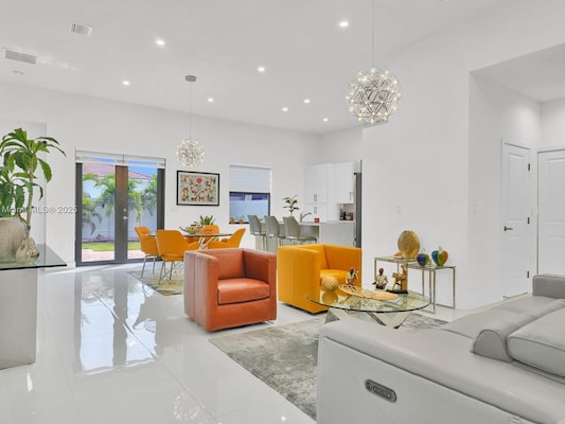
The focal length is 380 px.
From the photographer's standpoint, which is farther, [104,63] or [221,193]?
[221,193]

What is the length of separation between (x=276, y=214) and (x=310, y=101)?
3436 millimetres

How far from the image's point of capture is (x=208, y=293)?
3.43m

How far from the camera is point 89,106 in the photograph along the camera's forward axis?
7392 millimetres

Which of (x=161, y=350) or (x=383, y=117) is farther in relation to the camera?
(x=383, y=117)

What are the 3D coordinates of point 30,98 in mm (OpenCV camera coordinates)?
(-4586, -2071, 6810)

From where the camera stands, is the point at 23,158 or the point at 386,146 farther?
the point at 386,146

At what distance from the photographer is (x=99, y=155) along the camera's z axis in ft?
25.0

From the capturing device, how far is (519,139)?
5147 mm

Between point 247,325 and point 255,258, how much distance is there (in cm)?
68

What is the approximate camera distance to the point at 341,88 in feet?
22.7

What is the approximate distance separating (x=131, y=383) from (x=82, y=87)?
616 centimetres

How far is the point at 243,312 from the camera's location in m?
3.57

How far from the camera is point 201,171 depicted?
345 inches

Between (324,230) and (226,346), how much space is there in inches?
170

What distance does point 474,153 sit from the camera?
4.45 m

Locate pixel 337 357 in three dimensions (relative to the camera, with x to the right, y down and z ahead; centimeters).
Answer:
(23, 61, 159)

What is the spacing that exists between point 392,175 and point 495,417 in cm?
444

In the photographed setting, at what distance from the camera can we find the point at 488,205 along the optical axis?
184 inches

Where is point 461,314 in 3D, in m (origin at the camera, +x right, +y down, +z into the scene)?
(2.03, 1.16, 4.29)

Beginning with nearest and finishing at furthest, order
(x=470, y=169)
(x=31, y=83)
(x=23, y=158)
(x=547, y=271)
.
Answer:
1. (x=23, y=158)
2. (x=470, y=169)
3. (x=547, y=271)
4. (x=31, y=83)

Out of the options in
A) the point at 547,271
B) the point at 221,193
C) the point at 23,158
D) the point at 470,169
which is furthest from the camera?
the point at 221,193

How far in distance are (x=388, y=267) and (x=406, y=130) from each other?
1895 mm
